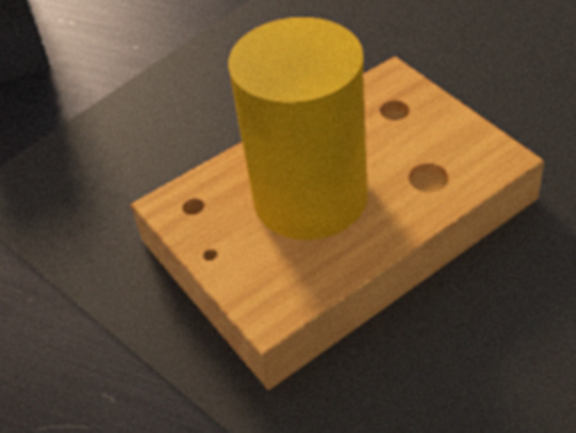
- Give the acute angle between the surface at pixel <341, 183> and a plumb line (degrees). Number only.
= 0
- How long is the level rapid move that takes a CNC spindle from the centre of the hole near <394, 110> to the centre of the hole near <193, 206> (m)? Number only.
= 0.082
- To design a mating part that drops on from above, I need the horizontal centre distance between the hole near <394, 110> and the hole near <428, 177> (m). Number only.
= 0.036
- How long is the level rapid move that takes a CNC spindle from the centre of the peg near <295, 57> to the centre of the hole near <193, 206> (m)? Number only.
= 0.039
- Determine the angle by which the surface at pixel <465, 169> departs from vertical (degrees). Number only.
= 90
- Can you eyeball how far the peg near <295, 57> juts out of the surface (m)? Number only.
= 0.058
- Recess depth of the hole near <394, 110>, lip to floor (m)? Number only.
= 0.005
